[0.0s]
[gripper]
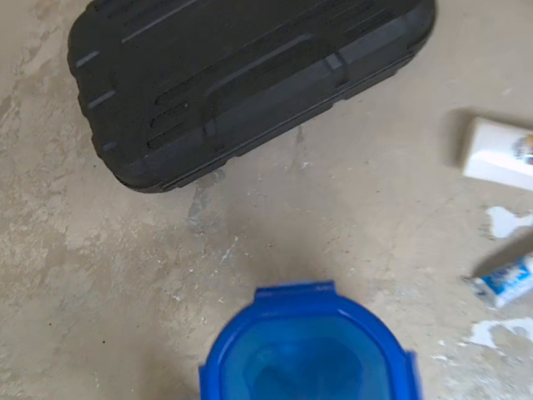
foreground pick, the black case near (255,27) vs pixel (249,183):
The black case near (255,27)
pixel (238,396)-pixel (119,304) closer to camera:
Pixel (238,396)
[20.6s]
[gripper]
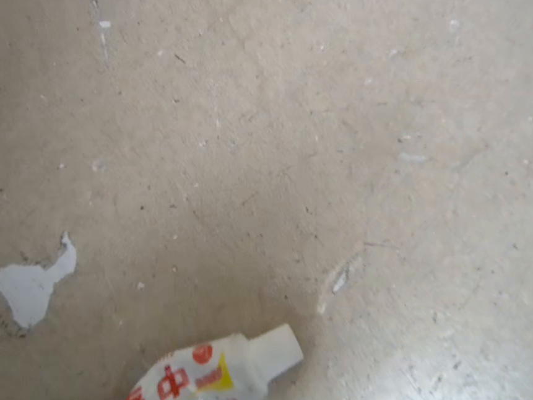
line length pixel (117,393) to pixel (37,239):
54 millimetres
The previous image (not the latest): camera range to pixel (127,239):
338 millimetres
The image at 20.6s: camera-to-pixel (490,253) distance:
135 millimetres
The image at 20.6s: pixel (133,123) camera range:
138 millimetres
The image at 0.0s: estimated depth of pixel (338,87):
283 millimetres
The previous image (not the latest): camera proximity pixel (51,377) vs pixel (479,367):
Pixel (479,367)
